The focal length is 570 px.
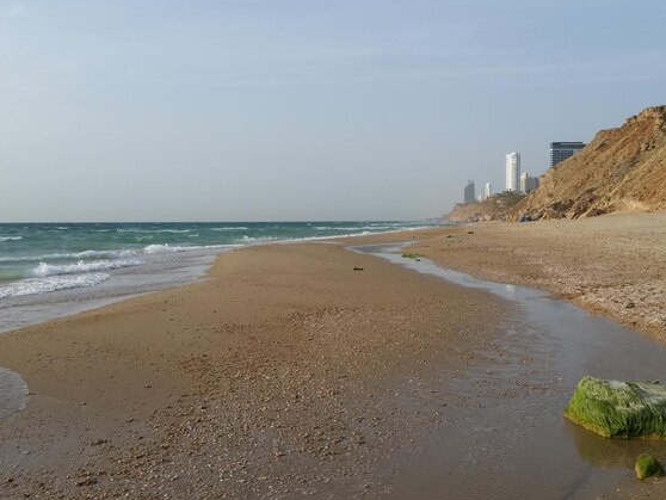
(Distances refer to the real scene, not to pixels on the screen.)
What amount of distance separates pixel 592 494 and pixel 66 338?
27.2 feet

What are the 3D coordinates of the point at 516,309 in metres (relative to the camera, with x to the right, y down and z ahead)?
(3.68, 1.20, 11.43)

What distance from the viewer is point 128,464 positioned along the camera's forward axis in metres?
4.63

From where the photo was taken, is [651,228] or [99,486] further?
[651,228]

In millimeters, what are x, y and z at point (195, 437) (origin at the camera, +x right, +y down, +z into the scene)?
(-1228, 1671, 5138)

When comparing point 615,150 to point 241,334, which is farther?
point 615,150

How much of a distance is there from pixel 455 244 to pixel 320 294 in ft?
69.8

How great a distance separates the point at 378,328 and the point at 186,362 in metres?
3.38

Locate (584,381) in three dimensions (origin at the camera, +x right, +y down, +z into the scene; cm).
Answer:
(237, 124, 537)

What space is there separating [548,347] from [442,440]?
12.9 ft

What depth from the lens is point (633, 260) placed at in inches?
675

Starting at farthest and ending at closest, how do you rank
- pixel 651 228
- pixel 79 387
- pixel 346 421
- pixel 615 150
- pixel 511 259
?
pixel 615 150
pixel 651 228
pixel 511 259
pixel 79 387
pixel 346 421

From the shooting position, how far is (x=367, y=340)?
29.1 feet

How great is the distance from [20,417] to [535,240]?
28698 mm

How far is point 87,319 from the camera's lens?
1117 centimetres

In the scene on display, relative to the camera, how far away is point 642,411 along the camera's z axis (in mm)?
4822

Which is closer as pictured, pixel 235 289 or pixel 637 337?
pixel 637 337

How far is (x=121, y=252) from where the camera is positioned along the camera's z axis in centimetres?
3550

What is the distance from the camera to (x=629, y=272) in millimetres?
14795

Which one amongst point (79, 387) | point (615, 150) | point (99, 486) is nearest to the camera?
point (99, 486)

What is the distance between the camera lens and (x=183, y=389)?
21.6 ft

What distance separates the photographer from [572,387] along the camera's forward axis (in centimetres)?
635

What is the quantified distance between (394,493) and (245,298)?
382 inches
